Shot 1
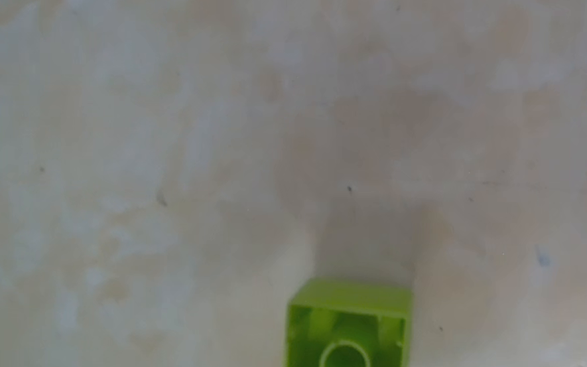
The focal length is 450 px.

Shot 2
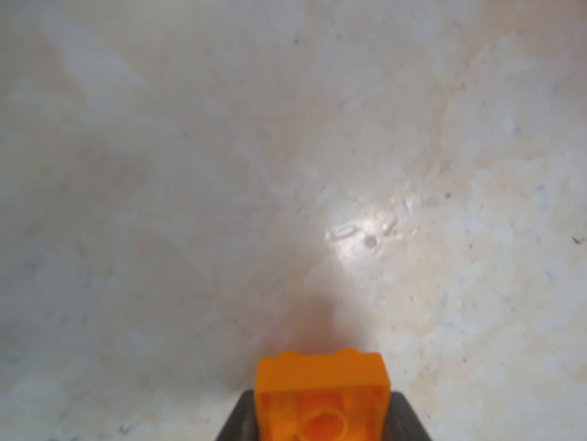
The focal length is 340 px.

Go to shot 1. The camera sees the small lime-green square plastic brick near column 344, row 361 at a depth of 124 millimeters.
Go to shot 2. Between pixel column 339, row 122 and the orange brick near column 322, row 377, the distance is 56 millimeters.
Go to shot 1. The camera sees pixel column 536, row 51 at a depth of 117 millimeters.
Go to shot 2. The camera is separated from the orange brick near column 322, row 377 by 80 millimeters.
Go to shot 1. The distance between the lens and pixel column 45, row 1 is 160 millimeters.
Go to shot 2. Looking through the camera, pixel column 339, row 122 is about 78 millimeters away.
